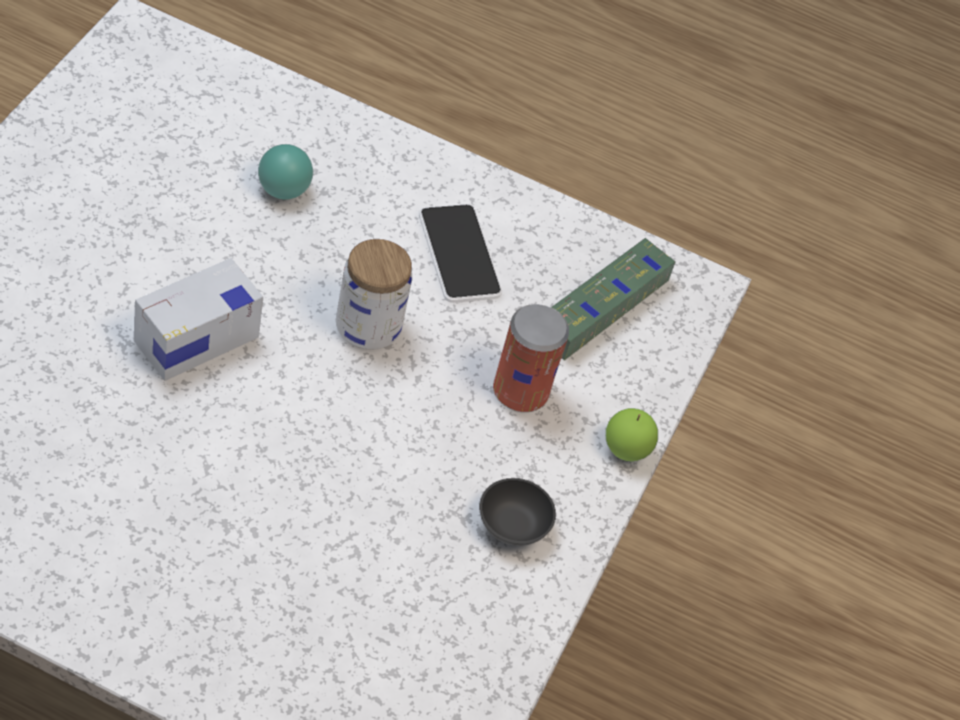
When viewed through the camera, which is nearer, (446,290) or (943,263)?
(446,290)

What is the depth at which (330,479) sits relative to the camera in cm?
206.8

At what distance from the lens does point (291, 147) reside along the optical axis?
227.4 centimetres

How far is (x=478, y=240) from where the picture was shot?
2307 mm

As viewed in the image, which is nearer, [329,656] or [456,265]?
[329,656]

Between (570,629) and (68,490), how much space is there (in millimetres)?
548

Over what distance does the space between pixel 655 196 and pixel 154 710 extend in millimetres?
1792

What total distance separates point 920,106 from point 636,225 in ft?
2.316

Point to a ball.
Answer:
(285,171)

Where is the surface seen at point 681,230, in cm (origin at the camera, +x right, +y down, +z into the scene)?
(35.7, -23.0, 337.5)

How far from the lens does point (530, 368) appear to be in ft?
6.885

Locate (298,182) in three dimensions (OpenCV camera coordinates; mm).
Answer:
(-216, -211, 2267)

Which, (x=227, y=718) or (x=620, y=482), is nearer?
(x=227, y=718)

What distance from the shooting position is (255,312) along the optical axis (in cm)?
212.7

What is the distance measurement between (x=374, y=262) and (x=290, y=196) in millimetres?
215

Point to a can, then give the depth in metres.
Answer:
[530,357], 2.084 metres

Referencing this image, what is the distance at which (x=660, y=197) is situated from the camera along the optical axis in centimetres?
341.7

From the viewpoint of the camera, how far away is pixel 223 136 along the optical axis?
2.356 meters

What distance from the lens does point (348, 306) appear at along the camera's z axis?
214.0cm
